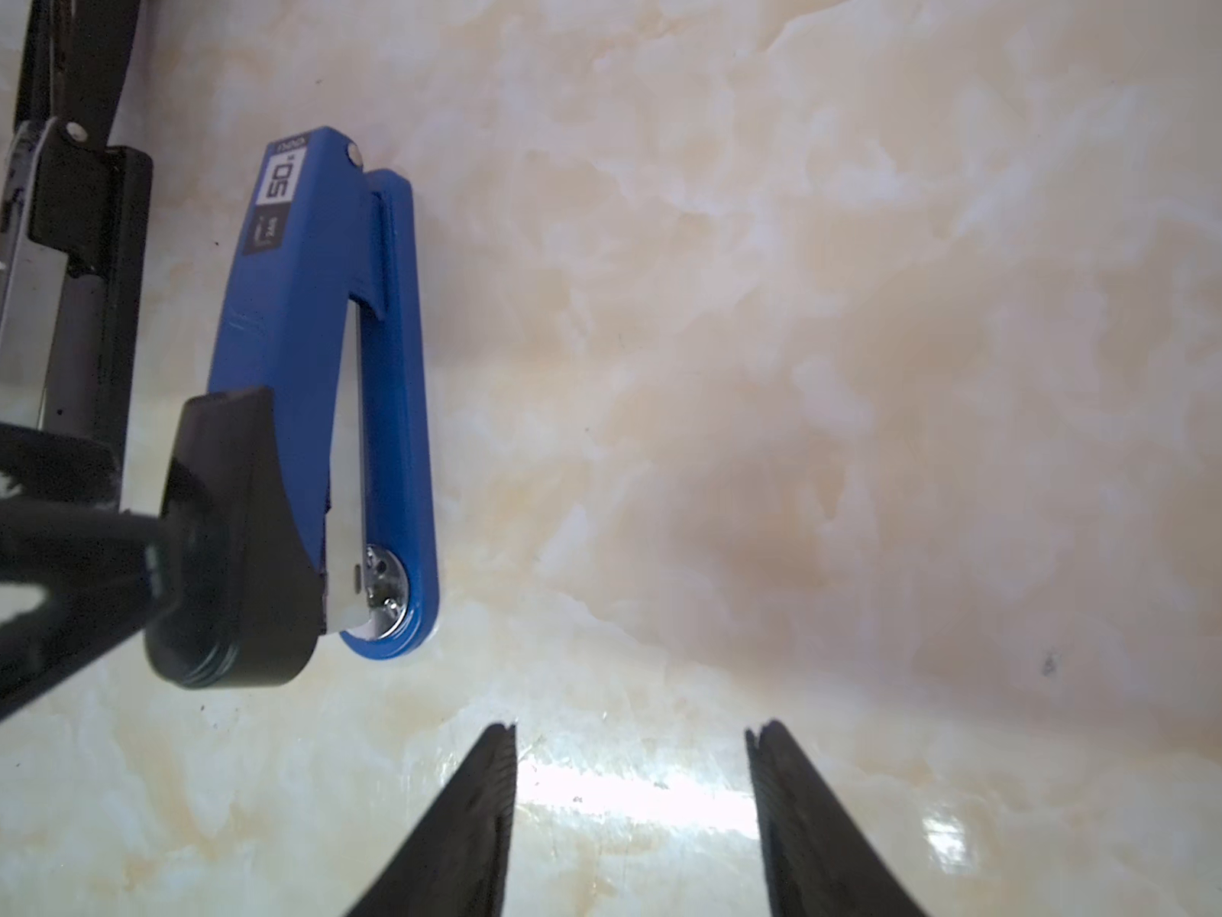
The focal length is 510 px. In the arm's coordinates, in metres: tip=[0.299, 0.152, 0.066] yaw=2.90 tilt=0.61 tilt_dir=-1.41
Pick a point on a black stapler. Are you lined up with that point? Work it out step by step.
Black stapler: pixel (101, 261)
Going straight down, the gripper lands at: (676, 662)
Gap right in the image: about -0.226 m
Gap up in the image: about 0.134 m
Image right, in the arm's axes = (cos(yaw), sin(yaw)) = (cos(2.90), sin(2.90)) = (-0.971, 0.239)
Image up, in the arm's axes = (-sin(yaw), cos(yaw)) = (-0.239, -0.971)
Move = gap right * image right + gap up * image up = -0.226 * (-0.971, 0.239) + 0.134 * (-0.239, -0.971) = (0.187, -0.184) m
Goal = tip + move = (0.299, 0.152) + (0.187, -0.184) = (0.486, -0.032) m
Length of the move = sqrt(0.187^2 + (-0.184)^2) = 0.262 m
Lined up (within 0.02 m)? 0.262 >= 0.02, so no
